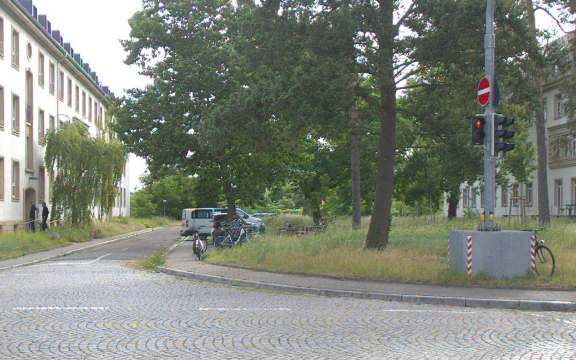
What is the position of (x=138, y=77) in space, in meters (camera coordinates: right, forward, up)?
(-8.03, 39.21, 5.24)

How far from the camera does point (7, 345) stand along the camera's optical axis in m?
8.29

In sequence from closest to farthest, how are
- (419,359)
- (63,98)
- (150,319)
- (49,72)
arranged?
(419,359) → (150,319) → (49,72) → (63,98)

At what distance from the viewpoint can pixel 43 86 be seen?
46.5 meters

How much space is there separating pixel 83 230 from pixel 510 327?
34.0 m

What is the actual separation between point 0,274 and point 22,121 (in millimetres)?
23899

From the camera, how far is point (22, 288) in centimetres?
1483

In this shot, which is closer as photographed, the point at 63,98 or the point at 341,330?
the point at 341,330

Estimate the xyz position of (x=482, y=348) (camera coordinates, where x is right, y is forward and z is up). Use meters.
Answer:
(2.17, 8.33, -1.81)

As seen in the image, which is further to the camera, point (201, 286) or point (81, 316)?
point (201, 286)

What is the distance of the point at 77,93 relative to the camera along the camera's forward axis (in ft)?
191

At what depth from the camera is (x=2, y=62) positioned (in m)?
37.5

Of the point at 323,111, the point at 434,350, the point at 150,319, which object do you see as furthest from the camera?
the point at 323,111

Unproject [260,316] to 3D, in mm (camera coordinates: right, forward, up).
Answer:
(-398, 10728, -1909)

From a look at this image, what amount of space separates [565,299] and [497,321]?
3334mm

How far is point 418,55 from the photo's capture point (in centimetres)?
2207

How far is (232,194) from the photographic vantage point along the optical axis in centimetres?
3563

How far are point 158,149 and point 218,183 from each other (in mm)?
3596

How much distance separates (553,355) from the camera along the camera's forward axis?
26.2ft

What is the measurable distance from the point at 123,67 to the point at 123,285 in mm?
23468

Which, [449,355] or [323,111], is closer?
[449,355]

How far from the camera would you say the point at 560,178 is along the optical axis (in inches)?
2504

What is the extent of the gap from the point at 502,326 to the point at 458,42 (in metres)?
10.8
